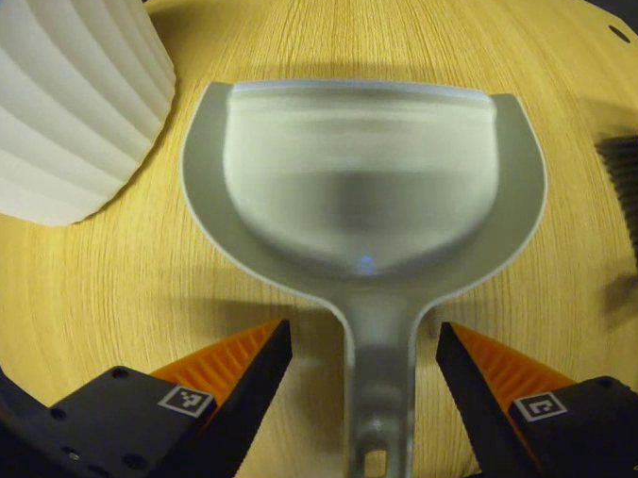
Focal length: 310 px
Straight-line distance, point (205, 399) to point (506, 16)? In cm, please.
32
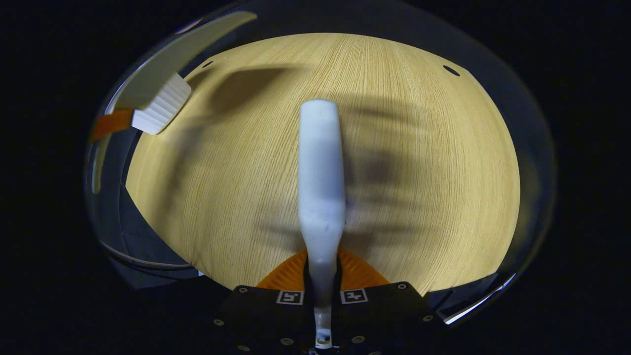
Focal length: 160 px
Straight-line distance, point (321, 77) to point (390, 175)? In cm, please.
19
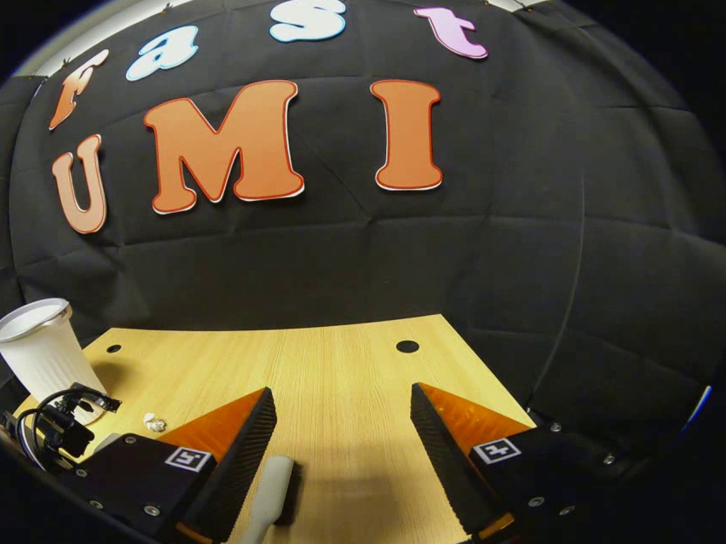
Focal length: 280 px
Straight-line distance, point (325, 276) to point (257, 298)? In cm, please.
17
